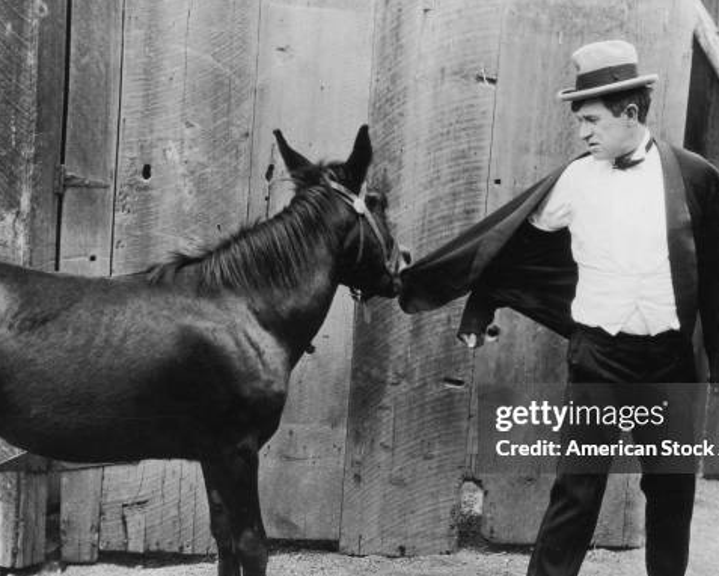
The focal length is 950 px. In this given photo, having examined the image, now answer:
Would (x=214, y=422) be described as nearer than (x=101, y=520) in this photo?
Yes

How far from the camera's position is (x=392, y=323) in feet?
14.0

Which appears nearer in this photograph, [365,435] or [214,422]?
[214,422]

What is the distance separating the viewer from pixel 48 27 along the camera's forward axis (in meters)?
3.96

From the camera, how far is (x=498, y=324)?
4.32 m

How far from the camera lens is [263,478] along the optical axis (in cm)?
429

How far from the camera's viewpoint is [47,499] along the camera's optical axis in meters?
4.22

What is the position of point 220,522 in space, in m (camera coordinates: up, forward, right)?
(-0.85, 3.47, -0.50)

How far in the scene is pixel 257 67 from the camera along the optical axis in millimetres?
4095

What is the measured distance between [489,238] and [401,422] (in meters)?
1.14

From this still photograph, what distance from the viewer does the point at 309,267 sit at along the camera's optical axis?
11.1 ft

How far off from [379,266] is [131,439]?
3.46 feet

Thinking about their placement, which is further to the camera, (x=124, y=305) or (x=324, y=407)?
(x=324, y=407)

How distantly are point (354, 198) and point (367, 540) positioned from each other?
69.2 inches

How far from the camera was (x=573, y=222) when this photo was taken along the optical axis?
349 cm

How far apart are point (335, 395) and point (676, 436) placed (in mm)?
1521

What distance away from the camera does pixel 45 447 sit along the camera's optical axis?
3249 mm

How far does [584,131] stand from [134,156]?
1.89 m

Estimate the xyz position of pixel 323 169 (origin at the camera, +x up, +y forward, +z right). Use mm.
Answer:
(423, 3427, -129)

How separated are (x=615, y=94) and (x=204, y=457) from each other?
1898mm

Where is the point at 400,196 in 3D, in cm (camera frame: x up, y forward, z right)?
(40, 419, 18)
